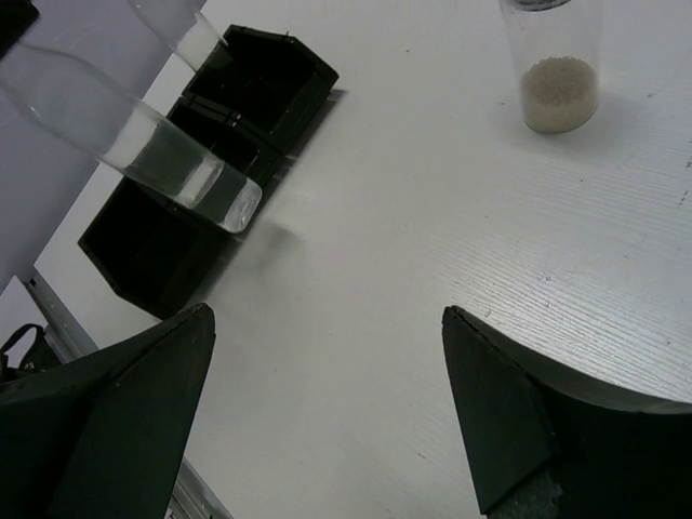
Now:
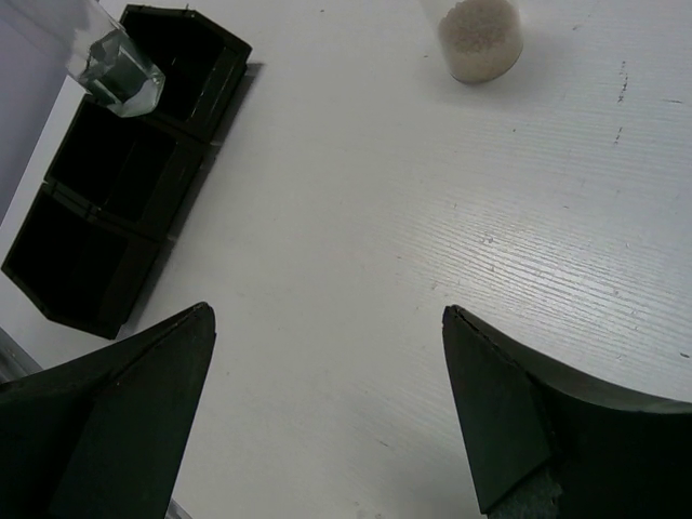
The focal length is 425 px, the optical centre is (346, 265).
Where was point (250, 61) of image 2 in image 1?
[335, 87]
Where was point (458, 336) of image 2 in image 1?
on the gripper
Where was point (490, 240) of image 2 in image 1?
[548, 278]
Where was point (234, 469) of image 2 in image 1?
[269, 461]
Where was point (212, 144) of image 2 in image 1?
[288, 157]
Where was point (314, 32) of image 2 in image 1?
[397, 69]
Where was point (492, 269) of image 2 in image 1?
[547, 305]
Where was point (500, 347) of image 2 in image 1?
on the gripper
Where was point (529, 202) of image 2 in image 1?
[589, 248]
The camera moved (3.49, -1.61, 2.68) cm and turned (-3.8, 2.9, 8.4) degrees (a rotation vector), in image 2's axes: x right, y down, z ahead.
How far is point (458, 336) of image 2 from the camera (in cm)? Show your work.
Same point in image 1: it moves with the camera, so can't triangulate
Depth ≈ 12.8 cm
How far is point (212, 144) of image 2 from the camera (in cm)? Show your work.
Same point in image 1: (288, 157)
Lens distortion: small
With the camera's turn undone = (288, 157) rotated by (3.8, -2.9, -8.4) degrees = (247, 137)
Shift in x = 247 - 212 = 35 px
Pixels from centre = 247 - 346 = -99 px
Depth = (focal length × move right - pixels from centre × move ahead) / shift = (425 × 3.49 - (-99) × 2.68) / 35 = (1483.25 - (-265.32)) / 35 = 1748.57 / 35 = 50.0 cm
